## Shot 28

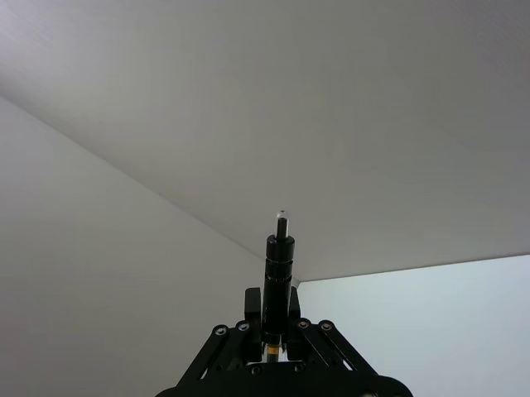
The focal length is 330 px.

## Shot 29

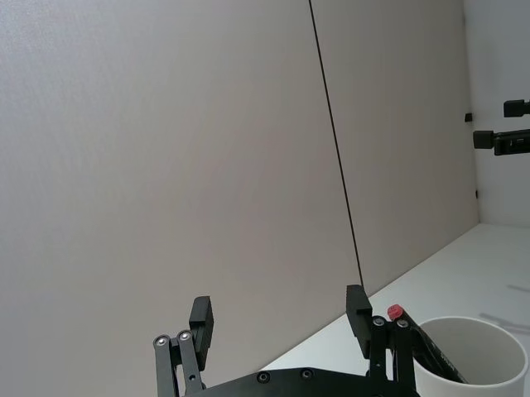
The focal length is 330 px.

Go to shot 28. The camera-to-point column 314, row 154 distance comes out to 39.9 centimeters.
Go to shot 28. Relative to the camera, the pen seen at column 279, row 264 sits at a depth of 14.3 centimeters.
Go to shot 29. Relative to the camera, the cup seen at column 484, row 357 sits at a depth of 29.0 centimeters.
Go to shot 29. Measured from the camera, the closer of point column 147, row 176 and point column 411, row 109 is point column 147, row 176.
